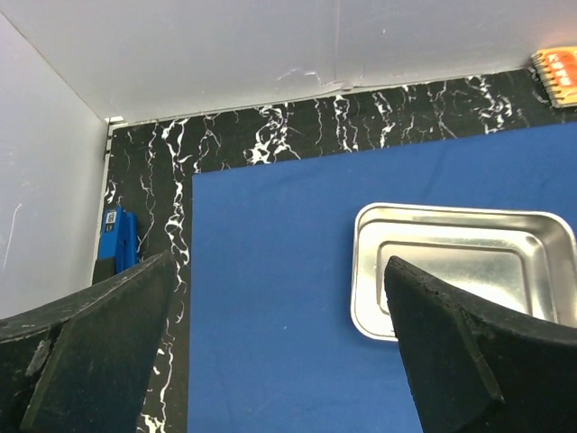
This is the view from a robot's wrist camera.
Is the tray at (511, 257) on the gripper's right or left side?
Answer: right
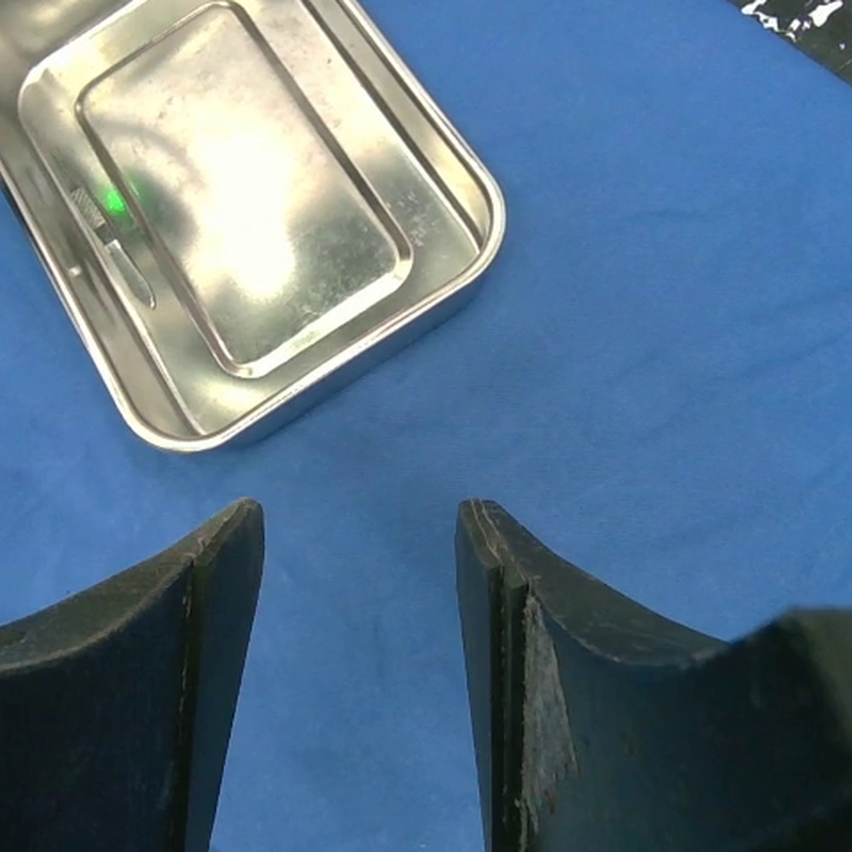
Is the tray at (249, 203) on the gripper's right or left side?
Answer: left
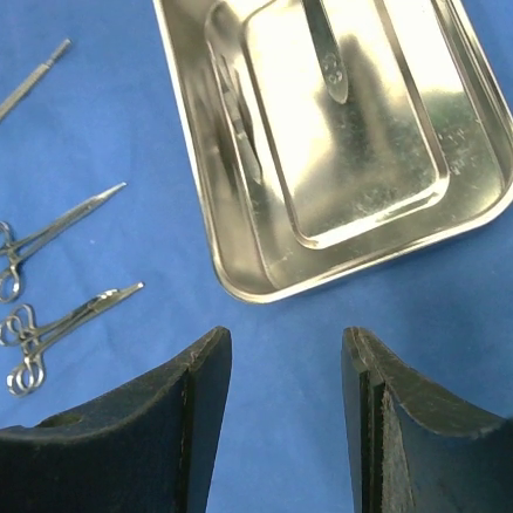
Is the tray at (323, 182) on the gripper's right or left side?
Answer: right
